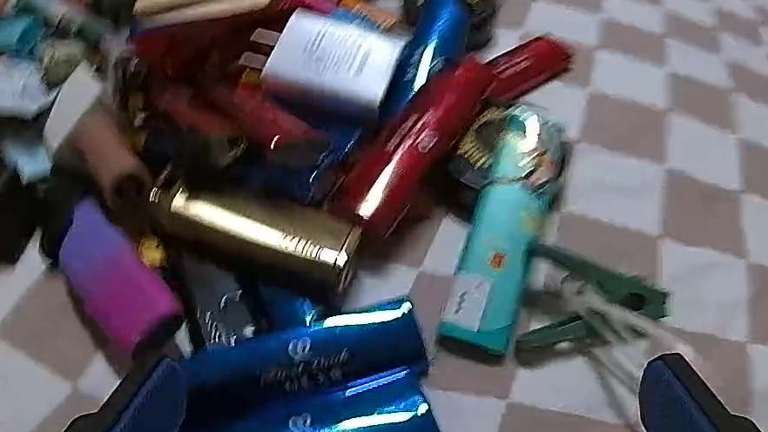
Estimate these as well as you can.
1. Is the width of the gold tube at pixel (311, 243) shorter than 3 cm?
Yes.
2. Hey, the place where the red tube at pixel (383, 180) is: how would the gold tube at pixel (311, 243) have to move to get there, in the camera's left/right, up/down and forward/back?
Right 2.0 cm, up 1.9 cm, forward 1.3 cm.
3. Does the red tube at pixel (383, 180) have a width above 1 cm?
Yes.
